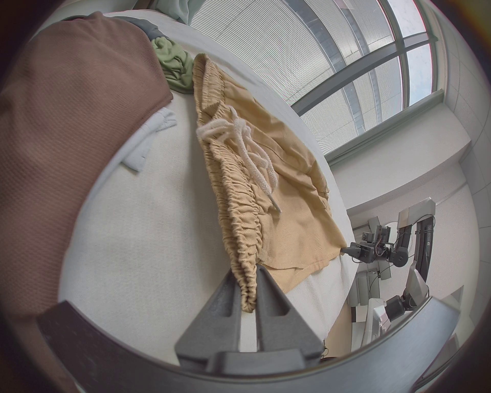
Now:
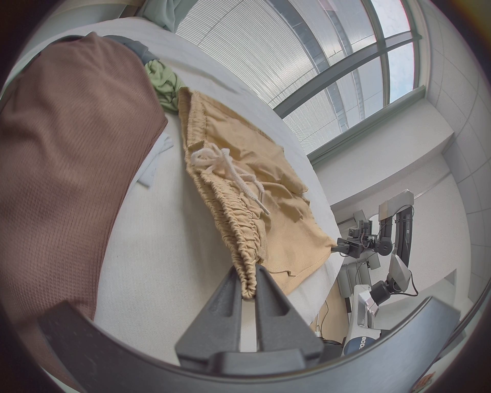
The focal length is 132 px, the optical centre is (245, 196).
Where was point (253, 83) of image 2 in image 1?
[268, 80]
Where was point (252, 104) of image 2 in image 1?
[269, 98]
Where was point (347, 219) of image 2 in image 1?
[361, 225]
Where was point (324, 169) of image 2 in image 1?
[339, 172]
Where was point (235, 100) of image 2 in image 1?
[251, 91]
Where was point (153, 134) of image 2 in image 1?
[151, 106]
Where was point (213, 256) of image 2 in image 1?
[221, 273]
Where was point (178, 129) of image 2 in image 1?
[185, 108]
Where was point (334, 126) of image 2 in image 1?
[351, 127]
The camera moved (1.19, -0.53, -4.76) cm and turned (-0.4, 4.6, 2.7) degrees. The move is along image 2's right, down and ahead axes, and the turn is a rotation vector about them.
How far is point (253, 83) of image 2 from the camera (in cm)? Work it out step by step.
Match in image 1: (268, 80)
Lens distortion: too large to triangulate
Depth ≈ 101.0 cm
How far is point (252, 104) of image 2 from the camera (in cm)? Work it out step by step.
Match in image 1: (269, 98)
Lens distortion: too large to triangulate
Depth ≈ 61.3 cm
